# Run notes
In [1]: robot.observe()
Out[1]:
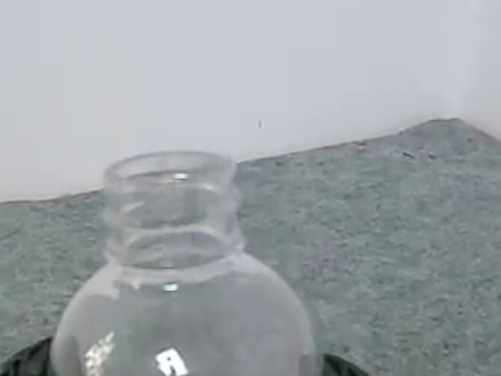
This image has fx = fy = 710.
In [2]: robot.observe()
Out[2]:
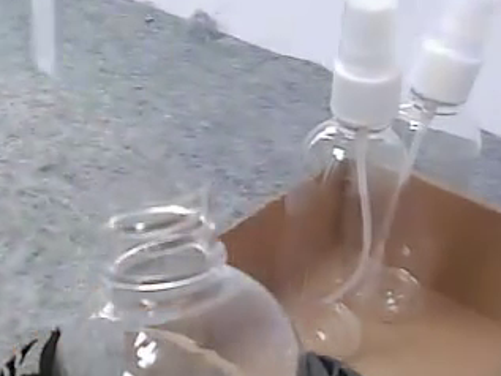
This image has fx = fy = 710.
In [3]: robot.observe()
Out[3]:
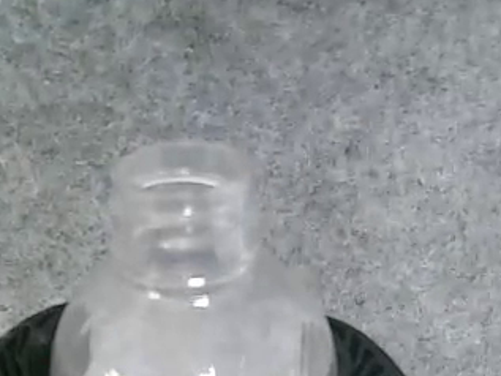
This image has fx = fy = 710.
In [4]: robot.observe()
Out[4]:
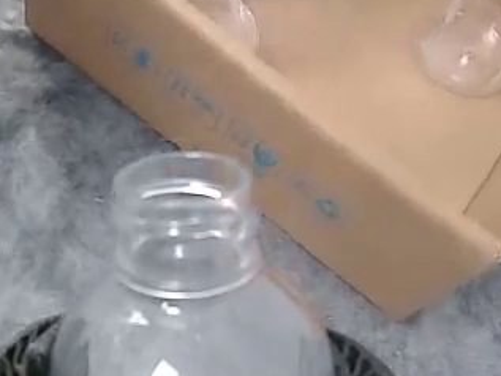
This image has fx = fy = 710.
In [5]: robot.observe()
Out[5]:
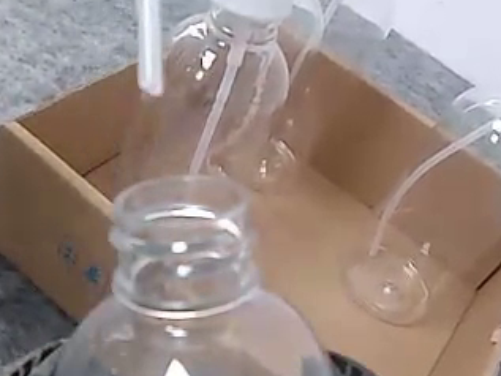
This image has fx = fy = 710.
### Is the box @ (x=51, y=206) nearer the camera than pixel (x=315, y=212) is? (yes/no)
yes

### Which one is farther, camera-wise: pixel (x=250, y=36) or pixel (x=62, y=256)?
pixel (x=62, y=256)

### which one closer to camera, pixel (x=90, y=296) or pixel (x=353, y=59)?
pixel (x=90, y=296)

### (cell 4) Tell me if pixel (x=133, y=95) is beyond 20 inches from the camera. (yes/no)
no

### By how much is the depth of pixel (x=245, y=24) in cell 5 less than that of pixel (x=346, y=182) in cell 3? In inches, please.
2.1

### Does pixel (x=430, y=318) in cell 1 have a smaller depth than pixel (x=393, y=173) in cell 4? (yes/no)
no

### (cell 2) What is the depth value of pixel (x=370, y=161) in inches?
10.1

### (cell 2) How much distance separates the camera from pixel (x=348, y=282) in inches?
12.4

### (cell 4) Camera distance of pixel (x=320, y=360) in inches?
4.5

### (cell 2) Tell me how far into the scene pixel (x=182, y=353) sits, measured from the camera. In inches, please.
4.4

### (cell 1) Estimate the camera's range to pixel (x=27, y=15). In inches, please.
18.4

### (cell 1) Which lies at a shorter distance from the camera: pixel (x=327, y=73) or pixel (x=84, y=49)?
pixel (x=84, y=49)

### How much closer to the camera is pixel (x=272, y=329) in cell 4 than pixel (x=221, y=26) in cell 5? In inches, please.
2.8

